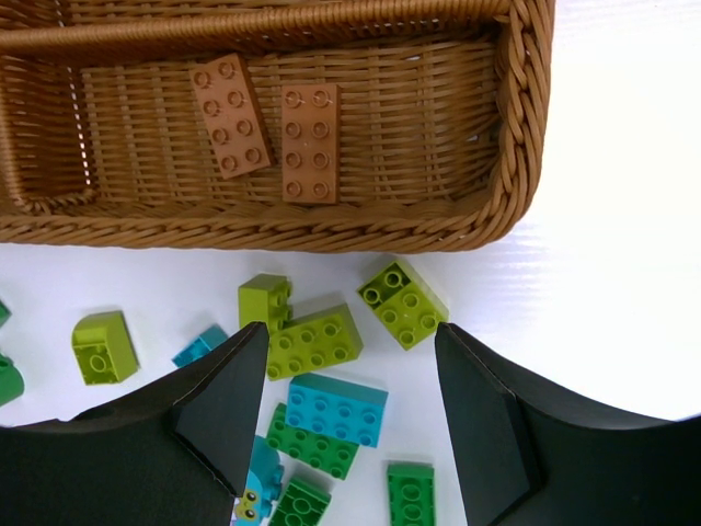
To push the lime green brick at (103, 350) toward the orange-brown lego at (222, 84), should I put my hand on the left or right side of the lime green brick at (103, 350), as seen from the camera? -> Left
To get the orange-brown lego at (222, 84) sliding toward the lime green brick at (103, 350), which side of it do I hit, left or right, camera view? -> Right
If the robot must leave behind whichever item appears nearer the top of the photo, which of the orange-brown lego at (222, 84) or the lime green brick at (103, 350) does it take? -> The lime green brick
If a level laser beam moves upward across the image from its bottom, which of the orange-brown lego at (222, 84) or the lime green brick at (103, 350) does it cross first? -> The lime green brick
